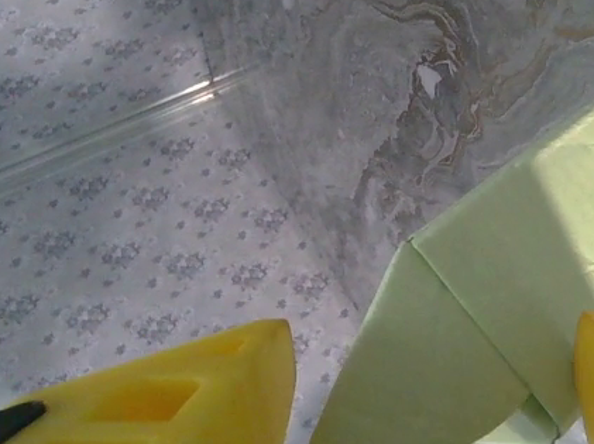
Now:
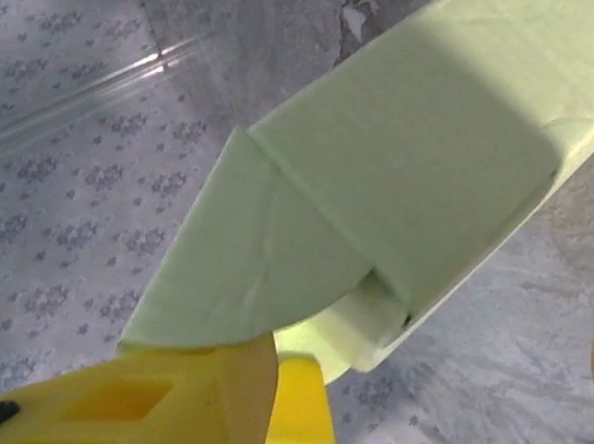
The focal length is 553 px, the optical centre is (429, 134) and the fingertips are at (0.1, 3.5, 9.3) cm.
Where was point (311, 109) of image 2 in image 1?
[466, 226]
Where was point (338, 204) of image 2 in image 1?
[499, 320]
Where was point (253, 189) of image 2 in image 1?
[422, 305]
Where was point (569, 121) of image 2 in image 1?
out of view
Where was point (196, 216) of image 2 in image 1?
[373, 325]
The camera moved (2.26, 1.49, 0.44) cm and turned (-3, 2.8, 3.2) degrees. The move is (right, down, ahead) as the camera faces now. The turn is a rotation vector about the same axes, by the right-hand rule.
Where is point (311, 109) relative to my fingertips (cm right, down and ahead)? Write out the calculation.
Same point in image 1: (466, 226)
Lens distortion: small
With the camera's turn undone = (466, 226) rotated by (3, -2.8, -3.2) degrees = (443, 195)
Parallax in x = 443 - 311 = 132 px
Pixels from centre = 443 - 429 = 14 px
Depth = (focal length × move right - pixels from centre × move ahead) / parallax = (553 × 2.26 - 14 × 0.44) / 132 = (1249.78 - 6.16) / 132 = 1243.62 / 132 = 9.4 cm
Right of the camera = (x - centre x) × depth / focal length = (311 - 429) × 9.4 / 553 = -2.0 cm
Down from the camera = (y - centre y) × depth / focal length = (109 - 134) × 9.4 / 553 = -0.4 cm
Offset = (right, down, depth) - fingertips = (-2.0, -0.4, 9.4) - (0.1, 3.5, 9.3) = (-2.1, -3.9, 0.1) cm
Between the fingers? no
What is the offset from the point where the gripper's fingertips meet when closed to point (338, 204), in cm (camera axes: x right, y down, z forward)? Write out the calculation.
Same point in image 1: (499, 320)
Lens distortion: small
With the camera's turn undone = (499, 320) rotated by (3, -2.8, -3.2) degrees = (480, 284)
Parallax in x = 480 - 338 = 142 px
Pixels from centre = 480 - 429 = 51 px
Depth = (focal length × move right - pixels from centre × move ahead) / parallax = (553 × 2.26 - 51 × 0.44) / 142 = (1249.78 - 22.44) / 142 = 1227.34 / 142 = 8.6 cm
Right of the camera = (x - centre x) × depth / focal length = (338 - 429) × 8.6 / 553 = -1.4 cm
Down from the camera = (y - centre y) × depth / focal length = (204 - 134) × 8.6 / 553 = 1.1 cm
Offset = (right, down, depth) - fingertips = (-1.4, 1.1, 8.6) - (0.1, 3.5, 9.3) = (-1.5, -2.4, -0.7) cm
Between the fingers? no
